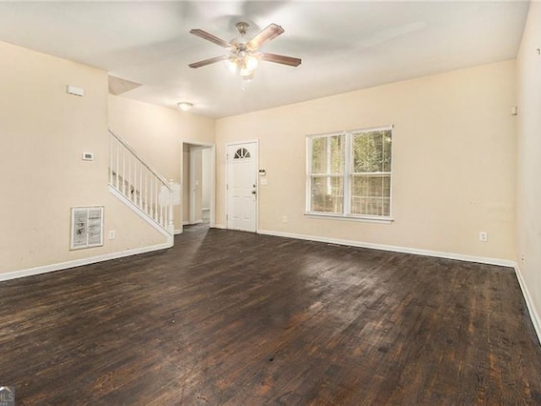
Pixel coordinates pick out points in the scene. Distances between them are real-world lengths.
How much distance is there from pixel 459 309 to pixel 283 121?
4650mm

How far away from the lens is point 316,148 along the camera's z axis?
582 centimetres

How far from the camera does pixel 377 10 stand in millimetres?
2758

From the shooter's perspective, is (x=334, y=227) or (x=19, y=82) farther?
(x=334, y=227)

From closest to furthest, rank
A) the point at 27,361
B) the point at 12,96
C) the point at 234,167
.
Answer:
the point at 27,361, the point at 12,96, the point at 234,167

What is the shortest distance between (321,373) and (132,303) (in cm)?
184

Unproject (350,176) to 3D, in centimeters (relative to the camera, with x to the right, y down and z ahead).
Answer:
(145, -48, 537)

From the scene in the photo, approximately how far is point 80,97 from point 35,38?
31.6 inches

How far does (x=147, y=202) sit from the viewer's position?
5012 mm

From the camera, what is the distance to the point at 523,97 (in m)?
3.30

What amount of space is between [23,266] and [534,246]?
532 cm

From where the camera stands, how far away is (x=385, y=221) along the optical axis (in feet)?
16.3

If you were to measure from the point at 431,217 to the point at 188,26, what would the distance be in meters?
4.22

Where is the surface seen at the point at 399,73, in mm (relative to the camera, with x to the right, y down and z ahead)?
(1923, -1930, 4408)

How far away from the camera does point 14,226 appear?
10.9ft

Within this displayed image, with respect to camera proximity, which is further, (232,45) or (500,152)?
(500,152)

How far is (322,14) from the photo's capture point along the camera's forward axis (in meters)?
2.80

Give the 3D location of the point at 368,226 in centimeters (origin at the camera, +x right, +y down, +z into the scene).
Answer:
(170, 41, 515)

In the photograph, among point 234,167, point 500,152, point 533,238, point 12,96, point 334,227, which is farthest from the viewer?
point 234,167

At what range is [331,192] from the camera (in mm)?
5630

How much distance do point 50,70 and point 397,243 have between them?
220 inches

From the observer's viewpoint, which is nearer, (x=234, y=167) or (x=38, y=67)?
(x=38, y=67)

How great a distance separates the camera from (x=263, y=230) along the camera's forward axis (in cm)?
659
